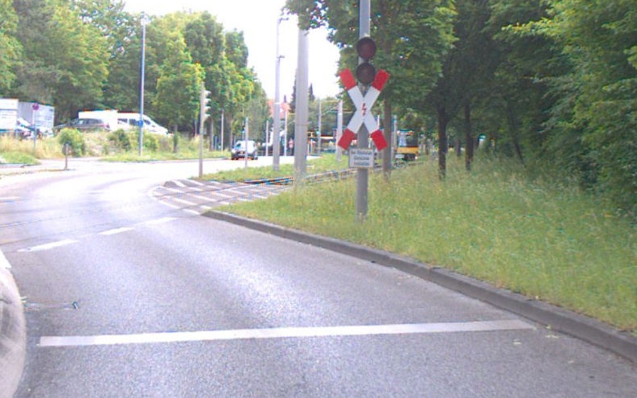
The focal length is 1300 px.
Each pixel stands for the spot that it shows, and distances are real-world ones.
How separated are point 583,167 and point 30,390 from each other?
22096mm

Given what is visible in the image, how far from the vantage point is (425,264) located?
14.9 metres

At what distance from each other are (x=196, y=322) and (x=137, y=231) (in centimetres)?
1096

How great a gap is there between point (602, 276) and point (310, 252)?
666 cm

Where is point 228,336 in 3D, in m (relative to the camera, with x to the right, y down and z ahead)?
(-0.70, 1.03, 10.23)

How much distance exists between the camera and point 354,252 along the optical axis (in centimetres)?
1784

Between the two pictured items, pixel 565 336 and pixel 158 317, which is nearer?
pixel 565 336

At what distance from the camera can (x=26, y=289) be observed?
13.6 meters

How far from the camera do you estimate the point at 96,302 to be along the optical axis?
12637mm

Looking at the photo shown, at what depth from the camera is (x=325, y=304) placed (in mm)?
12186

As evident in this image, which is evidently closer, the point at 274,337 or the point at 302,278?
the point at 274,337

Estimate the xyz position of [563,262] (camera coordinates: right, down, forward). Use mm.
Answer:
(2563, 629, 13596)

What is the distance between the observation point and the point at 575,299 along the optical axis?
1112cm

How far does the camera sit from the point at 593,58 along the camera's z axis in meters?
24.6

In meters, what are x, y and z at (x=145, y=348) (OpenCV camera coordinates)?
(-1.29, 1.06, 9.70)

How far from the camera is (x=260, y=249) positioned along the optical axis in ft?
60.1

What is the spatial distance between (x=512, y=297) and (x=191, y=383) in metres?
4.50

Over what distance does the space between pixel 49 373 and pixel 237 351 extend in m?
1.45

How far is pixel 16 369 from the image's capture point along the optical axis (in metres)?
8.46

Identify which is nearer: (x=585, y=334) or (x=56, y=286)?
(x=585, y=334)

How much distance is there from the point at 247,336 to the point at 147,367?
1.51 meters

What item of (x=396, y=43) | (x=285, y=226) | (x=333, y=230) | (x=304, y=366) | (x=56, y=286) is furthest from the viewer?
(x=396, y=43)

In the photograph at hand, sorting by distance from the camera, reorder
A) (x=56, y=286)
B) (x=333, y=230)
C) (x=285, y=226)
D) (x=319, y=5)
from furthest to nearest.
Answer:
(x=319, y=5), (x=285, y=226), (x=333, y=230), (x=56, y=286)
